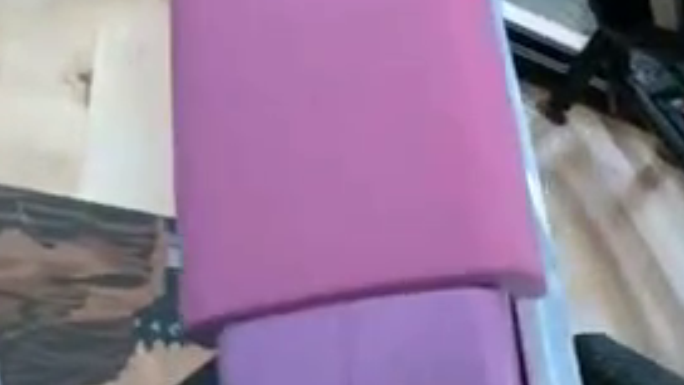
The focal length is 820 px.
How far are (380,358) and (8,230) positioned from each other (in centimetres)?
28.4

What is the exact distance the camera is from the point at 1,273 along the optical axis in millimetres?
303

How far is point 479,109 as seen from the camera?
0.254ft

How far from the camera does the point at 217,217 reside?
0.254 ft

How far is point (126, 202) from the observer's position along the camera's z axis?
1.201 ft

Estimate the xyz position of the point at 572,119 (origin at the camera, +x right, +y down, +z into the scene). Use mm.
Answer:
(193, -60, 693)

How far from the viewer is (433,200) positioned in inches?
2.92

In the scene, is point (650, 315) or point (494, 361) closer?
point (494, 361)

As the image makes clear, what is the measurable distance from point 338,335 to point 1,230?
28.1 centimetres

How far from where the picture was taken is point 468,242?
7.2cm

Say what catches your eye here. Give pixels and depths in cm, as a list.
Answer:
- pink book (333,91): 8.0 cm

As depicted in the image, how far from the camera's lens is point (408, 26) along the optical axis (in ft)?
0.266

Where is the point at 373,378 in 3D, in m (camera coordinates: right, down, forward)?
(0.003, 0.016, 0.070)

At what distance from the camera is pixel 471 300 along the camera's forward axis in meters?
0.071

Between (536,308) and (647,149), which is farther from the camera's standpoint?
(647,149)

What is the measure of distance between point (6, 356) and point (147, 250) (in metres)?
0.085

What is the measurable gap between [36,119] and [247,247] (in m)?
0.336

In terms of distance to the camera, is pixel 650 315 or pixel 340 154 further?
pixel 650 315
